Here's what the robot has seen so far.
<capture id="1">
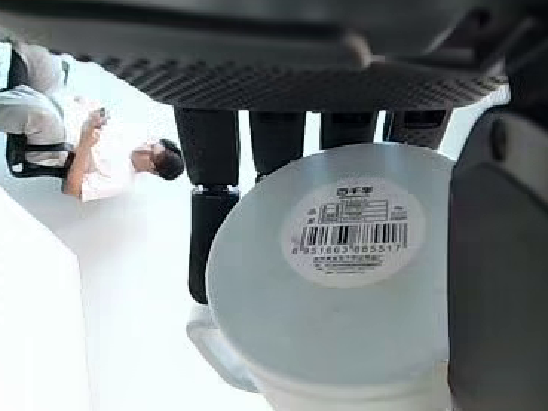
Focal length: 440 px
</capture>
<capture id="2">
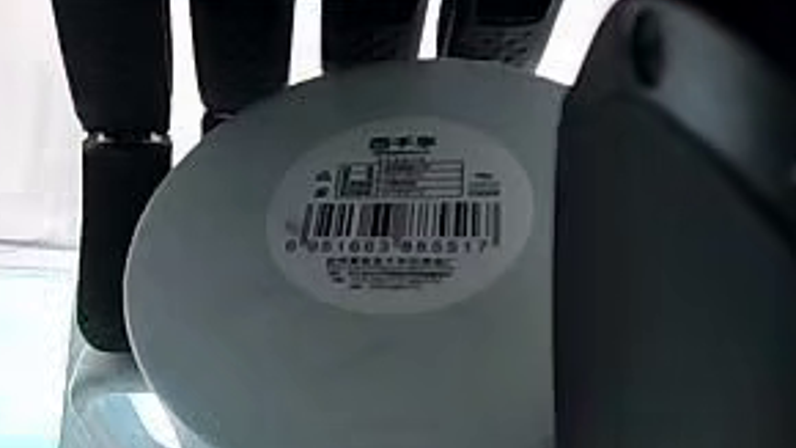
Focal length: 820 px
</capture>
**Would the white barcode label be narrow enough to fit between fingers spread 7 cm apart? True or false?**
True.

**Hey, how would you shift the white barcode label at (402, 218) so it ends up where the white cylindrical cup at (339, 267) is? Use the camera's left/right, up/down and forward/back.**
Left: 0.7 cm, down: 0.5 cm, back: 0.2 cm.

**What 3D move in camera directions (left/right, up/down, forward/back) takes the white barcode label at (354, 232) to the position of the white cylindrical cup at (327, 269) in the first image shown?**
Left: 0.6 cm, down: 0.7 cm, back: 0.5 cm.

